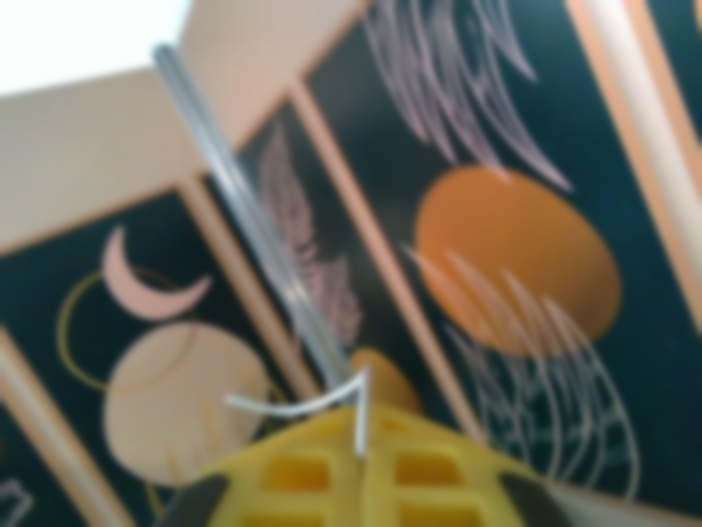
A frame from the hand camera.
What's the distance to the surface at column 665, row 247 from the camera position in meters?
Approximately 0.339 m.

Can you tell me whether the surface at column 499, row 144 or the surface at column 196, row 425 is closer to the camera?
The surface at column 499, row 144.

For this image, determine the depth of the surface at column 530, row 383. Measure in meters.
Approximately 0.514 m.

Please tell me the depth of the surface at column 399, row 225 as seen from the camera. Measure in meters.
Approximately 0.549 m.

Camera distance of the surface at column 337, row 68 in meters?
Approximately 0.500 m.

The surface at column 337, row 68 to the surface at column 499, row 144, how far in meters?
Approximately 0.217 m.

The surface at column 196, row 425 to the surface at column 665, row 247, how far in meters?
Approximately 0.672 m.

